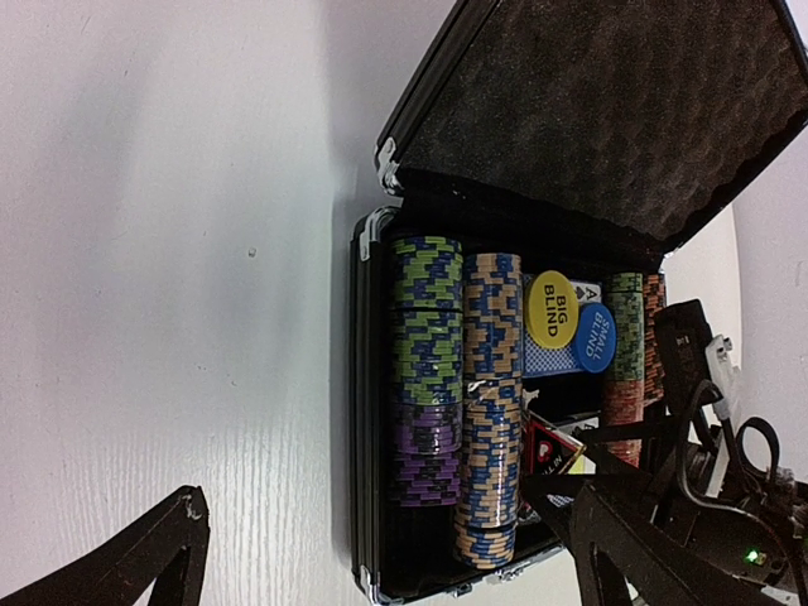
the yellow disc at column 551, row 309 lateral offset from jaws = Right: 10 centimeters.
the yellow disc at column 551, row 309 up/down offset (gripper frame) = Down: 3 centimeters.
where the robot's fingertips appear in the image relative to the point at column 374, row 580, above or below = Above.
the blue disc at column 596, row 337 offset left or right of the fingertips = Right: 14 centimeters.
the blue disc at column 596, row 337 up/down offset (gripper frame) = Down: 6 centimeters.
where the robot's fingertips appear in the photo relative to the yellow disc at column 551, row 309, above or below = Below.
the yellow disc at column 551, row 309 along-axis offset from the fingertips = 17 centimeters.
